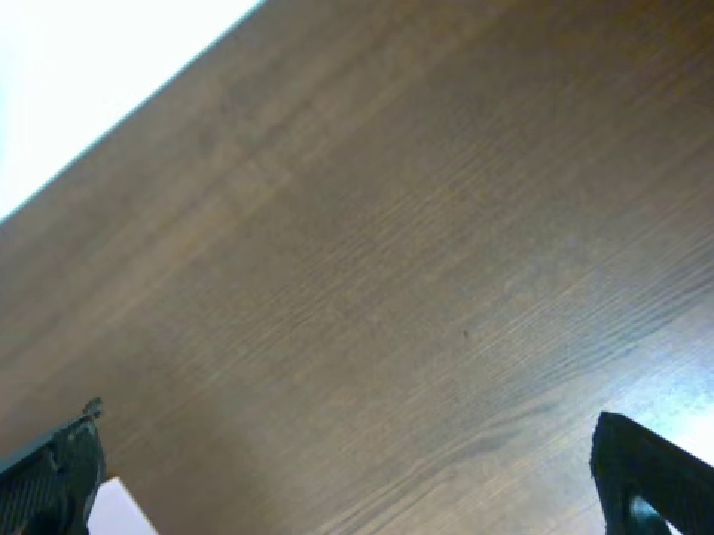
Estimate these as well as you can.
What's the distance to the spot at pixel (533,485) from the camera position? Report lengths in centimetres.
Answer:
37.4 centimetres.
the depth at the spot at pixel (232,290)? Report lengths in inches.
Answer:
16.1 inches.
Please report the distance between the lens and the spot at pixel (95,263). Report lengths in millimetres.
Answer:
423 millimetres.
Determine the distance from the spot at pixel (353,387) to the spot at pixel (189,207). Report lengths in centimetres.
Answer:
21.0 centimetres.
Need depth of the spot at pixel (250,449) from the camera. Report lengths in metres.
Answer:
0.398 metres.
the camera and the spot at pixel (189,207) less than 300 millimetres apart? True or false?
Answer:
False.
